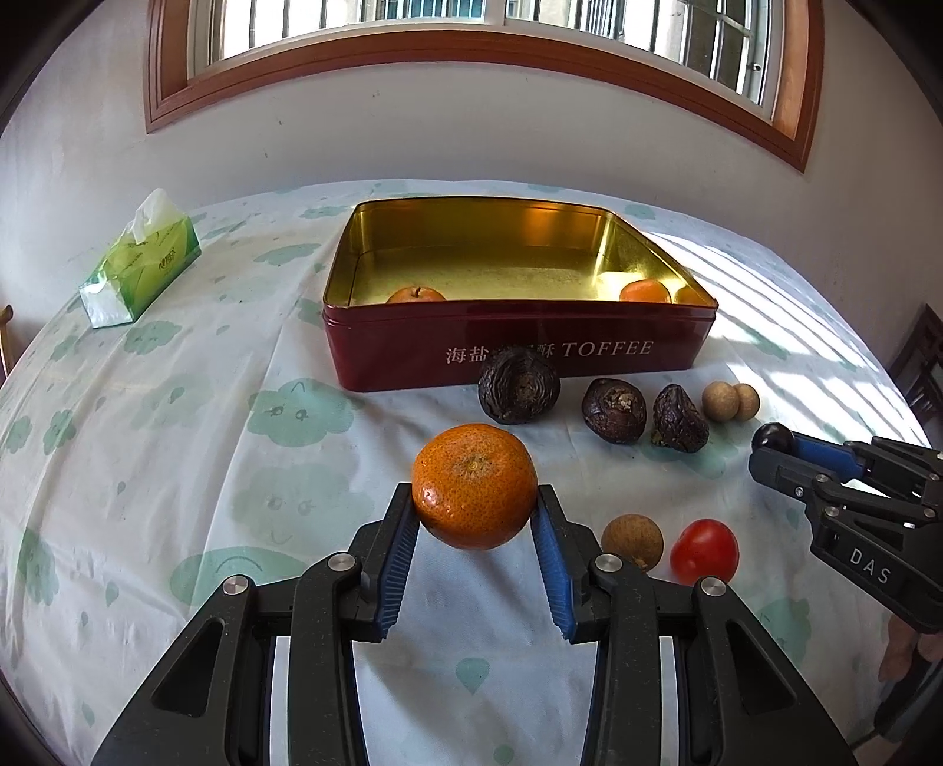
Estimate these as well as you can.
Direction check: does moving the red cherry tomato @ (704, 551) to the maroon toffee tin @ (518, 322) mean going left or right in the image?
left

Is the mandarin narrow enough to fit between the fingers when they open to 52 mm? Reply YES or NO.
YES

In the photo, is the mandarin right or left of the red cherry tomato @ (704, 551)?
left

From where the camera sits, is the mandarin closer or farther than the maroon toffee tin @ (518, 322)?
closer

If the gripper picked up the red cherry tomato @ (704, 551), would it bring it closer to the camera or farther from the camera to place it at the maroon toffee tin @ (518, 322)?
farther

